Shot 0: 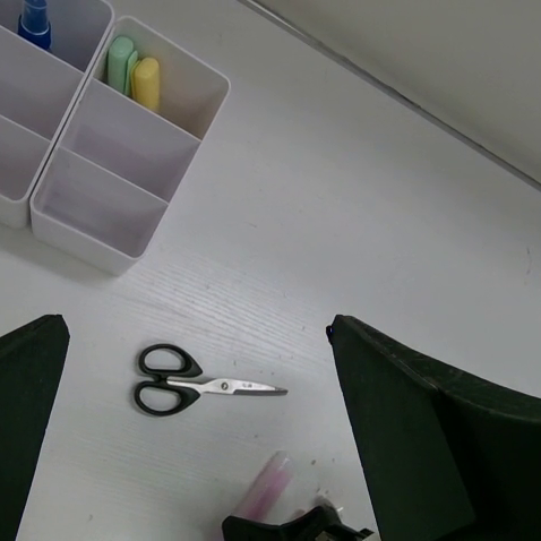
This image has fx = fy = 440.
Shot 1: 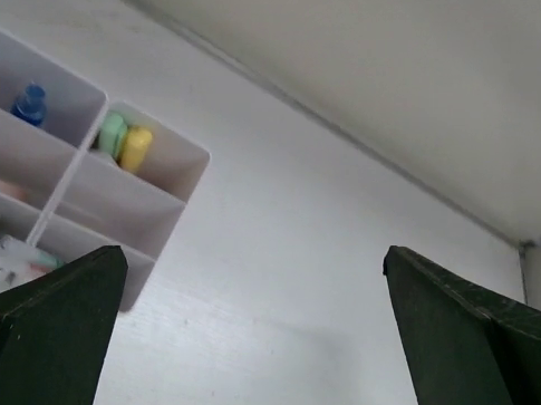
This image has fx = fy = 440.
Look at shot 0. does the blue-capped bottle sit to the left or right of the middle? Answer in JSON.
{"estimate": "left"}
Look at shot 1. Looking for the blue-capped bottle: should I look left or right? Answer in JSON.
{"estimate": "left"}
